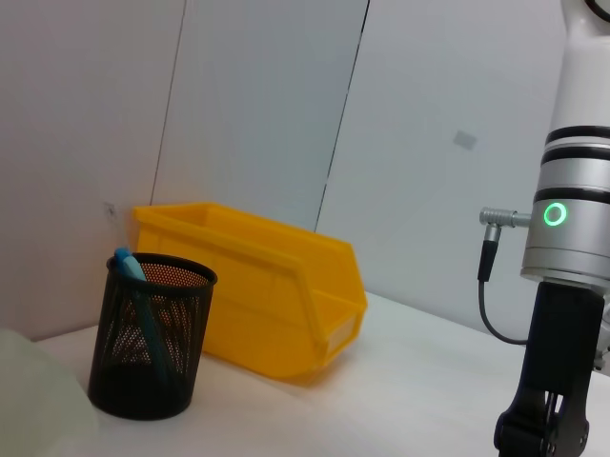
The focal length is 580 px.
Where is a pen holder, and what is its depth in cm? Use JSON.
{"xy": [148, 333], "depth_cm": 41.3}
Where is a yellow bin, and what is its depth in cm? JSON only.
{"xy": [258, 287], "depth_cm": 51.9}
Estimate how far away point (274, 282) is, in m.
0.512
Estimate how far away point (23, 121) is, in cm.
44.4
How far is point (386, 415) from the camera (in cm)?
51.9
